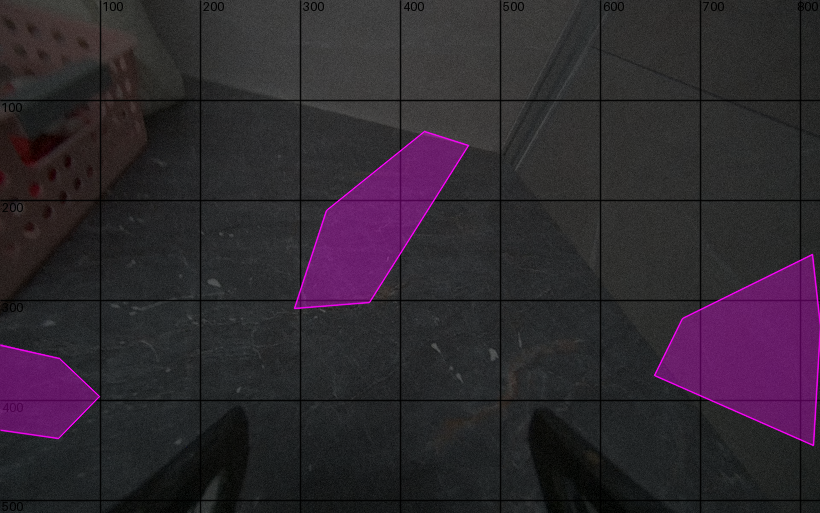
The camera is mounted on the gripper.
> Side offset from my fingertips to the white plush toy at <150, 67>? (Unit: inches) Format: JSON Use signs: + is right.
{"right_in": -9.1}
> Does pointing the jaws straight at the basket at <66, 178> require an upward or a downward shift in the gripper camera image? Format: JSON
{"result": "up"}
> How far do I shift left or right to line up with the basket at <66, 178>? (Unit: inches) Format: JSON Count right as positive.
{"right_in": -8.1}
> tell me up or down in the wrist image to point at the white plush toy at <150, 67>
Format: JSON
{"result": "up"}
